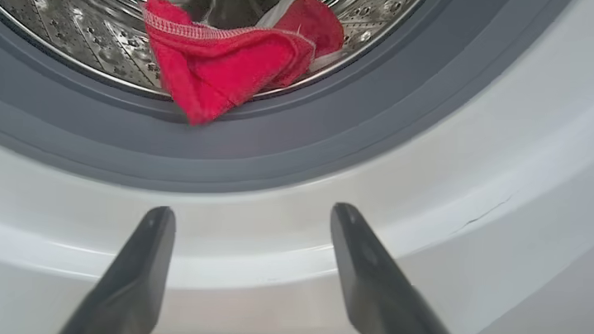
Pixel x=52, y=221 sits 24.3 cm from the camera.
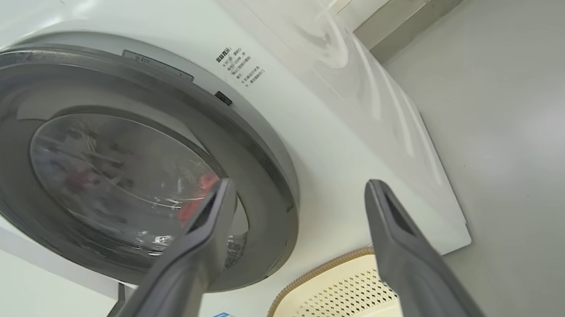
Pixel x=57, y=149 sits 47.8 cm from the camera.
